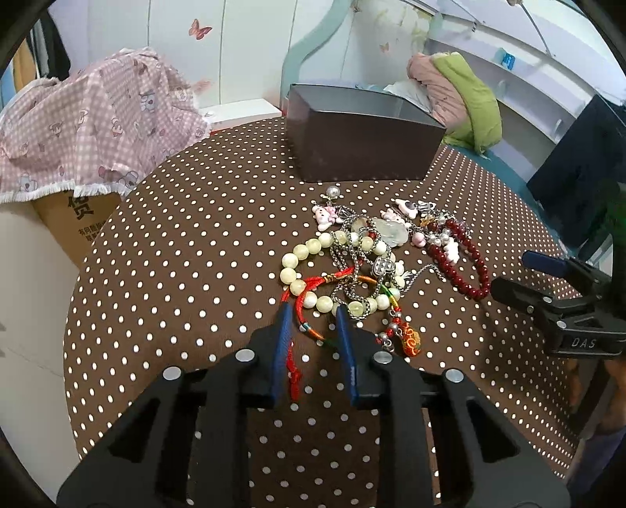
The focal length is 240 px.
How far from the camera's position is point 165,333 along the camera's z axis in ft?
0.37

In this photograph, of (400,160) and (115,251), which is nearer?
(115,251)

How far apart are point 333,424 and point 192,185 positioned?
211mm

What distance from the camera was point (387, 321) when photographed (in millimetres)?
136

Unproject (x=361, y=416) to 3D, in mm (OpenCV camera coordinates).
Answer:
(25, 84, 100)

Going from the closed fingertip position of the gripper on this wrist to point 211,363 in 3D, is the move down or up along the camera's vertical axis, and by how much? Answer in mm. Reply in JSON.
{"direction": "down", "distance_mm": 24}

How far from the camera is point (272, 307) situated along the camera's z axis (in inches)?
5.25

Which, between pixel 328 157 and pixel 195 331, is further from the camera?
pixel 328 157

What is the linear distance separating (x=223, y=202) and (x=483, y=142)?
56.44 inches

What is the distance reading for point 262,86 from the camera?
116.9cm

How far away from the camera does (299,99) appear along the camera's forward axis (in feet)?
0.59

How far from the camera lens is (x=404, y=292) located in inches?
5.90

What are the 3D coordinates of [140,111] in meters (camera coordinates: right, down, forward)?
(-0.635, -0.517, 0.594)

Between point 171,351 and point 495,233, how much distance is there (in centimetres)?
30.5

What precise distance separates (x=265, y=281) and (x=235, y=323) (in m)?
0.03

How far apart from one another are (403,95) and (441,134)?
51.47 inches

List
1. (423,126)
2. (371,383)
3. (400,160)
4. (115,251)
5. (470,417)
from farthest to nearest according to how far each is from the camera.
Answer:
(400,160), (423,126), (115,251), (371,383), (470,417)

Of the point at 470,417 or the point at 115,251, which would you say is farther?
the point at 115,251

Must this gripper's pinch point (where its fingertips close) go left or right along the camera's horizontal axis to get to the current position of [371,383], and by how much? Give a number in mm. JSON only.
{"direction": "right", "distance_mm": 19}

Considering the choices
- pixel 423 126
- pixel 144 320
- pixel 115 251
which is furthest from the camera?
pixel 423 126

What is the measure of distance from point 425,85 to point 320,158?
4.458 feet

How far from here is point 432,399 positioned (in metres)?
0.06

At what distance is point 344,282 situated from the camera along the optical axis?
0.15 metres

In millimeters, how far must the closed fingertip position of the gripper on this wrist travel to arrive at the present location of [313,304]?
6

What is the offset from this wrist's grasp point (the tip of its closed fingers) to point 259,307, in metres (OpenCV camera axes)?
(-0.030, -0.003, 0.001)

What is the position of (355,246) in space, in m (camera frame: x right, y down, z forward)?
(0.028, -0.003, 0.157)

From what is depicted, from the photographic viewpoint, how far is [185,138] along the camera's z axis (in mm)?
881
